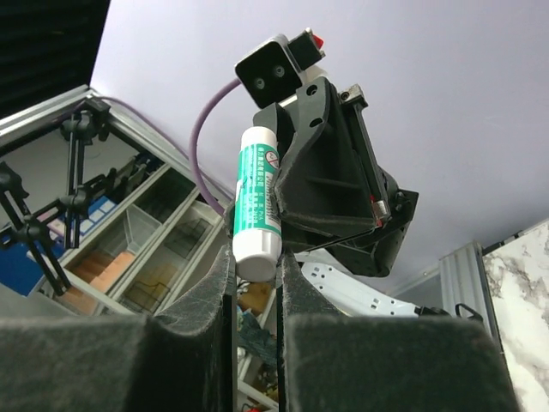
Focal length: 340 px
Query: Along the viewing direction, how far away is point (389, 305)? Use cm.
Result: ~52.3 cm.
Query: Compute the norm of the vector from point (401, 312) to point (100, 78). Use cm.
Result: ~81.2 cm.
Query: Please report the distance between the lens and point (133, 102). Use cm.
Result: ~79.5 cm.
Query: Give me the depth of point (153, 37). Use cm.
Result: ~67.9 cm.
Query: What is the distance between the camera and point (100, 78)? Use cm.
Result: ~78.4 cm.
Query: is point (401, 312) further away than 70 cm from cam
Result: No.
